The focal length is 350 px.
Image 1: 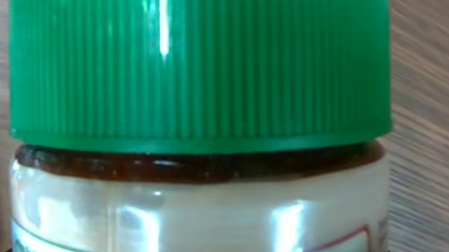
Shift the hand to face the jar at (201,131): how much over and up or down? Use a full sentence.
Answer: Lining the jaws up with the jar at (201,131) requires a translation of 0.001 m right and 0.047 m up.
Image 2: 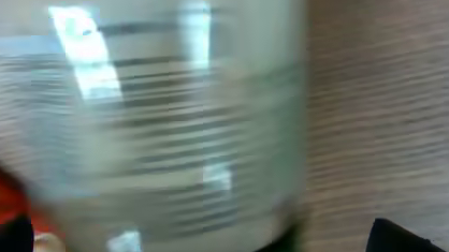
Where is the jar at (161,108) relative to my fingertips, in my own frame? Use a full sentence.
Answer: Along the gripper's own axes, the jar at (161,108) is offset from the fingertips by 0.013 m left, 0.020 m up and 0.038 m forward.
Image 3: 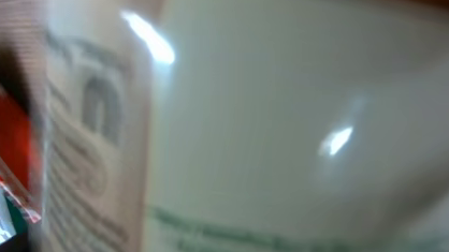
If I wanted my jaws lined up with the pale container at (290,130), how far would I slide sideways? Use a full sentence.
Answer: Centering the tool tip on the pale container at (290,130) calls for a sideways translation of 0.024 m right.
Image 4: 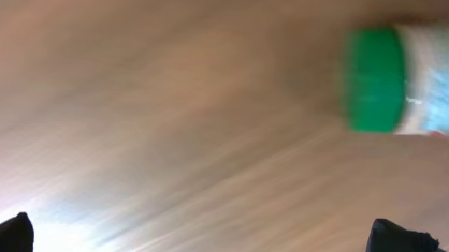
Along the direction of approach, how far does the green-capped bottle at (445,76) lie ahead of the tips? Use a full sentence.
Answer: The approach-axis offset between the TCP and the green-capped bottle at (445,76) is 0.101 m.
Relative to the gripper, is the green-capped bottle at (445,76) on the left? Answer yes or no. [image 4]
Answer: No.
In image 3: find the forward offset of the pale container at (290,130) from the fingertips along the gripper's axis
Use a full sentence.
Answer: The along-axis distance from the fingertips to the pale container at (290,130) works out to 0.011 m.
